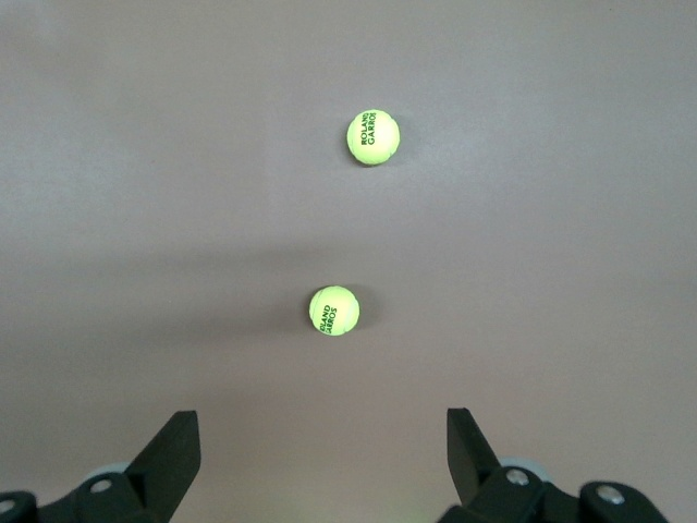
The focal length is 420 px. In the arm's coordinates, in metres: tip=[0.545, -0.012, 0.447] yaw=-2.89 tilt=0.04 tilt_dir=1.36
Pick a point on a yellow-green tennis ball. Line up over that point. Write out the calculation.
Yellow-green tennis ball: pixel (374, 131)
Where the gripper would land: (346, 256)
Error right in the image ≈ 0.038 m
Error up in the image ≈ 0.164 m
Image right, in the arm's axes = (cos(yaw), sin(yaw)) = (cos(-2.89), sin(-2.89)) = (-0.969, -0.249)
Image up, in the arm's axes = (-sin(yaw), cos(yaw)) = (0.249, -0.969)
Move = error right × image right + error up × image up = 0.038 × (-0.969, -0.249) + 0.164 × (0.249, -0.969) = (0.004, -0.168) m
Goal = tip + move = (0.545, -0.012) + (0.004, -0.168) = (0.549, -0.180) m
Distance to move = √(0.004² + (-0.168)²) = 0.168 m
Lined up to begin with (within 0.02 m)? 0.168 ≥ 0.02, so no
